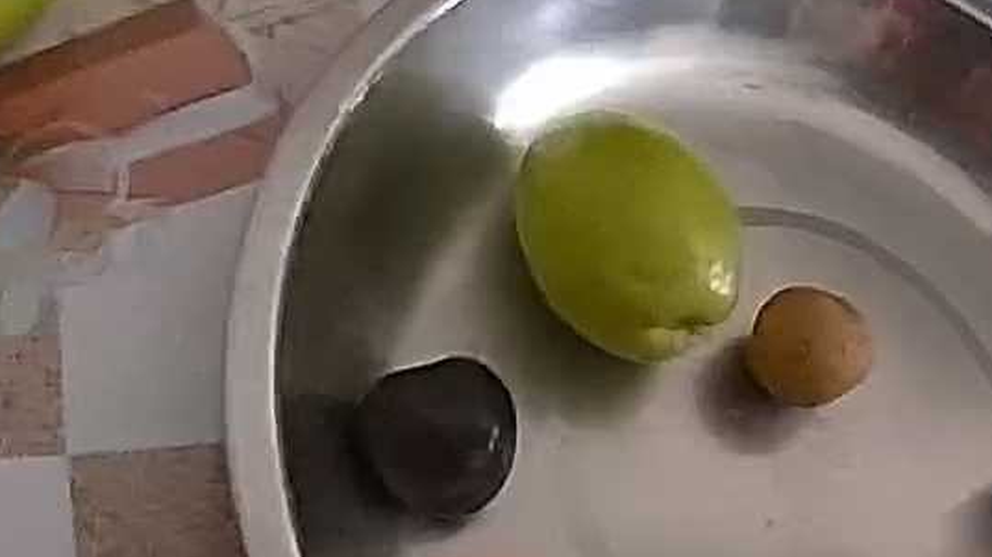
In three-dimensional space, how far apart are the wide steel bowl seen at (904, 152) and the small brown fruit seen at (811, 343)? In inches, please. Roughly is fine. Number only.
=> 3
0.8 inches: is the green fruit seen at (626, 219) wider than that?
=> Yep.
